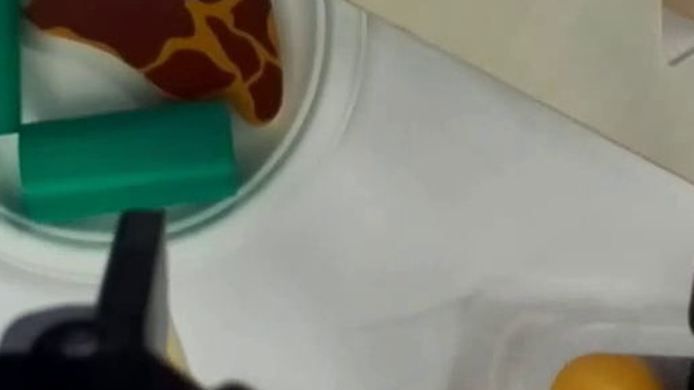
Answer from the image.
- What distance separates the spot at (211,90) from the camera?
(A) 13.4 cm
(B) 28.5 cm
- B
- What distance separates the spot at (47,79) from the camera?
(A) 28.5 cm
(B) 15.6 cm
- A
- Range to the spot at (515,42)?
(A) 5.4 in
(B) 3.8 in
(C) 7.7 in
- C
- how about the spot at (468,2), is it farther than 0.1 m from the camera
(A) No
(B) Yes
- B
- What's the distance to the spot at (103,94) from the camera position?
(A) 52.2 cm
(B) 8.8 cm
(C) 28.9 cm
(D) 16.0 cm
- C
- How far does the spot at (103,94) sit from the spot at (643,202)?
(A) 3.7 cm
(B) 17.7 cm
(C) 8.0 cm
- B
